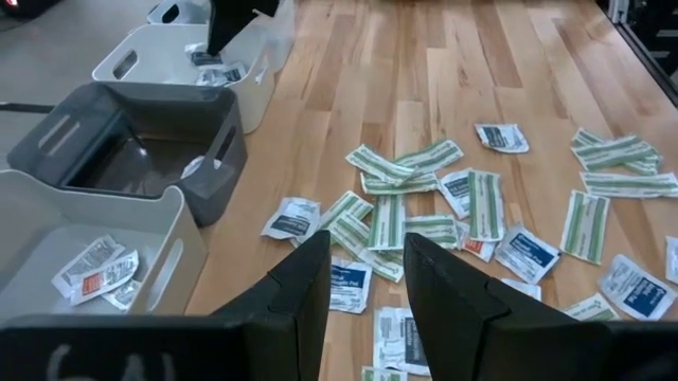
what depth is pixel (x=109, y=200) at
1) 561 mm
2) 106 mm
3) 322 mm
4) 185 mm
3
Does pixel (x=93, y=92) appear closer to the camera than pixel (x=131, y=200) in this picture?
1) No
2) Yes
1
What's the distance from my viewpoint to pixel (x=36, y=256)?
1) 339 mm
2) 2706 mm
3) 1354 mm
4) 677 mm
1
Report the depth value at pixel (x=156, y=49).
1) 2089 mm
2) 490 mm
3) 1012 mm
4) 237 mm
2
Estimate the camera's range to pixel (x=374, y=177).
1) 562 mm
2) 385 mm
2
